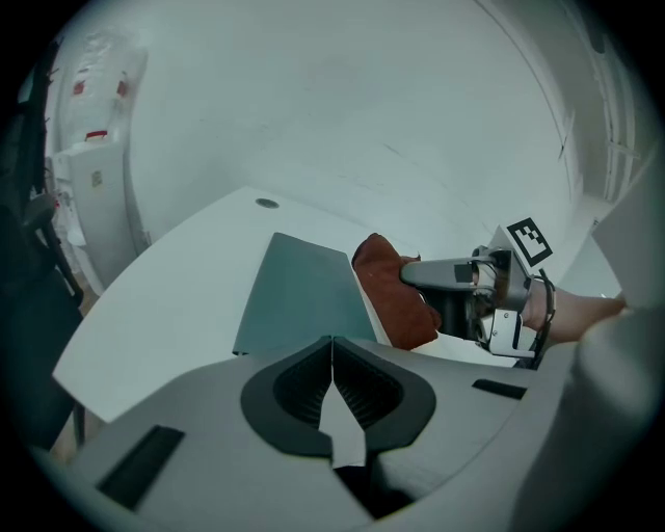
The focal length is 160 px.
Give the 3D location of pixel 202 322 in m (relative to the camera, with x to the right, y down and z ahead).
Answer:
(-0.130, 0.058, 0.124)

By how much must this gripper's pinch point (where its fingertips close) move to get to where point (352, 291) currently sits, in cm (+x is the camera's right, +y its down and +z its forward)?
(2.3, -1.0, 13.6)

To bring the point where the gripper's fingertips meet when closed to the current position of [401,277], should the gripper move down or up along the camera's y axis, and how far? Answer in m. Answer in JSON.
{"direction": "up", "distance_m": 0.036}

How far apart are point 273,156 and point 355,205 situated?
1.132 ft

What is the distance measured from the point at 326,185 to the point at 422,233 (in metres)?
0.493

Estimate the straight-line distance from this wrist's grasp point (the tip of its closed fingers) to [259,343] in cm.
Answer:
8.0

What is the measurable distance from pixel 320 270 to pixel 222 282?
14.3cm

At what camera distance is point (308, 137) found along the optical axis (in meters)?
0.430

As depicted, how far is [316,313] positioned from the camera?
183 millimetres

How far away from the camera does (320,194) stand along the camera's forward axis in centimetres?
54.6

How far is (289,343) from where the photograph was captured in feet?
0.457

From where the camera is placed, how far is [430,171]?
1.708 feet

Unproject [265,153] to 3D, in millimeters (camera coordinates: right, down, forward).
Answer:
(-229, -375, 441)

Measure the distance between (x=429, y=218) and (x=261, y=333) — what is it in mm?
771

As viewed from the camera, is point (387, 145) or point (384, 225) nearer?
point (387, 145)

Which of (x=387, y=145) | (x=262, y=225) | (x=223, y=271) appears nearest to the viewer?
(x=223, y=271)

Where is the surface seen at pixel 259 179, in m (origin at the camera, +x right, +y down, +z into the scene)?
(-0.262, -0.301, 0.487)

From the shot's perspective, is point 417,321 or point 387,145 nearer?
point 417,321

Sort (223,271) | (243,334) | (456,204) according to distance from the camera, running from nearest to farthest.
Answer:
(243,334) < (223,271) < (456,204)

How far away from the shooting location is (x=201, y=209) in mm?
511

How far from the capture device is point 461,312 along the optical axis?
0.168 meters

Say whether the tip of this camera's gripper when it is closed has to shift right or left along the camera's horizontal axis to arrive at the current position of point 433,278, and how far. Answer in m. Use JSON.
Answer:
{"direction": "right", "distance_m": 0.107}

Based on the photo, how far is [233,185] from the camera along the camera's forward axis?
48.4 cm

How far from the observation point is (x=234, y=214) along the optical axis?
0.301m

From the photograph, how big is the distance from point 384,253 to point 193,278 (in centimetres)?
24.4

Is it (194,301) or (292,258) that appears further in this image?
(292,258)

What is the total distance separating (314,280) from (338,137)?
494 mm
